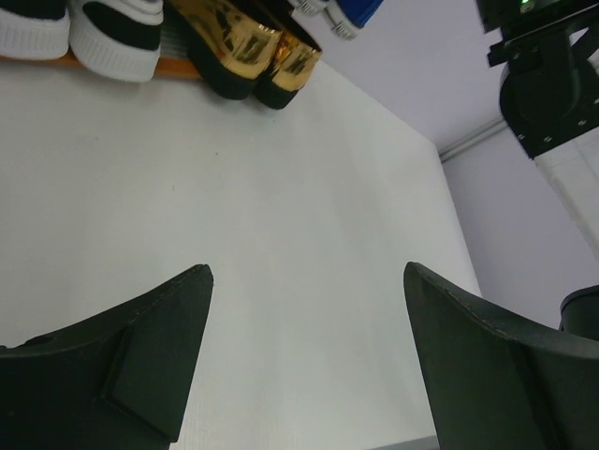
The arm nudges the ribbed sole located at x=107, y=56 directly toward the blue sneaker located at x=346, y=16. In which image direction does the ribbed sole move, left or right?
right
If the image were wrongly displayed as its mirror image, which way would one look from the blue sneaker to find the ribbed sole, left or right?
right
